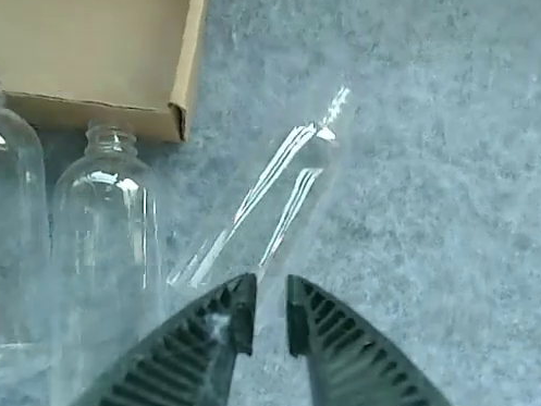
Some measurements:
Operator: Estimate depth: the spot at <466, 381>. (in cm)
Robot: About 21.0 cm
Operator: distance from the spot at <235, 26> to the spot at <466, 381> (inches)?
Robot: About 7.7 in
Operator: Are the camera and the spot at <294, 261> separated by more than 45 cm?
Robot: No
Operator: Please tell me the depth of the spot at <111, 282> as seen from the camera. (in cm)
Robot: About 20.7 cm
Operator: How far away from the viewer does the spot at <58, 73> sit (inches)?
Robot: About 8.8 in
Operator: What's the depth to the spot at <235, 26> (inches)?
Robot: About 9.5 in
